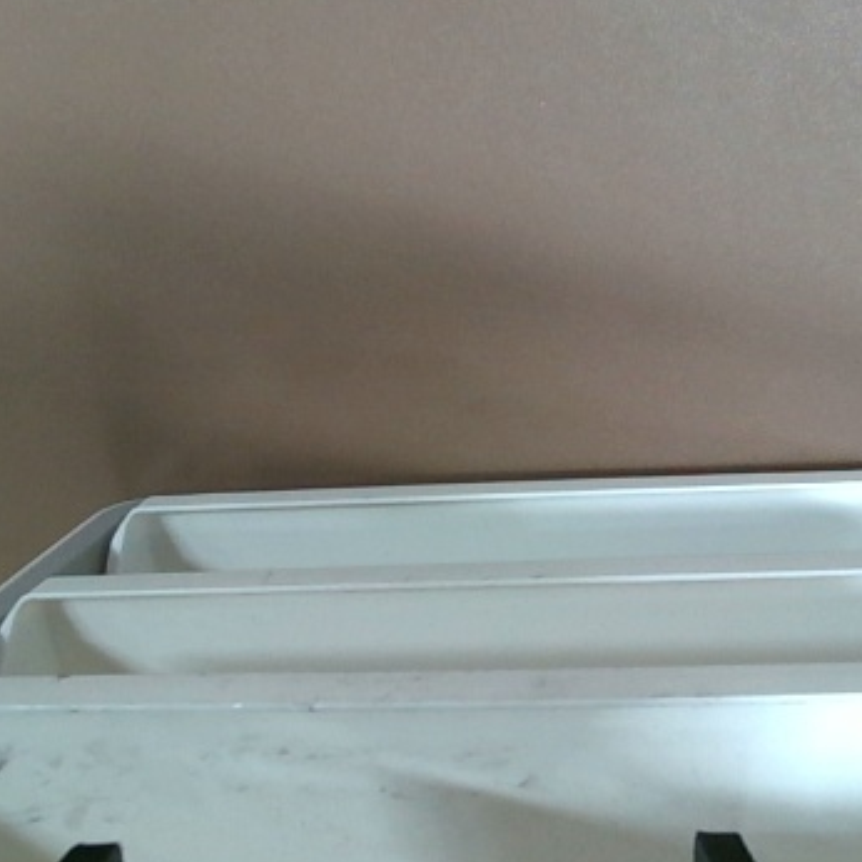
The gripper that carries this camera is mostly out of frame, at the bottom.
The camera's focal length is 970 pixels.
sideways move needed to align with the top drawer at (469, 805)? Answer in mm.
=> I'd say 9 mm right.
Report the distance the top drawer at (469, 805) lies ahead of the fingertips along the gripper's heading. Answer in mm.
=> 25 mm along the approach axis.
